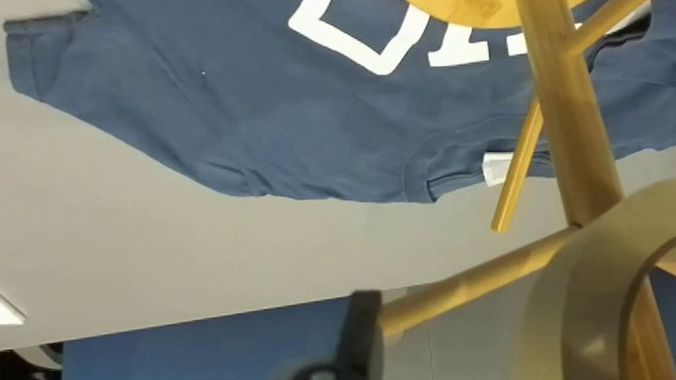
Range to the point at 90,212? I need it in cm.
63 cm
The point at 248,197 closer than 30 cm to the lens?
Nope
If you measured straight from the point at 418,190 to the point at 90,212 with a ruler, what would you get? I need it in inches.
12 in
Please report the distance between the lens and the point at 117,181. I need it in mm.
598 mm
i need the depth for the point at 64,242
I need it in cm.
68 cm
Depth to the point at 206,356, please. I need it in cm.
103 cm
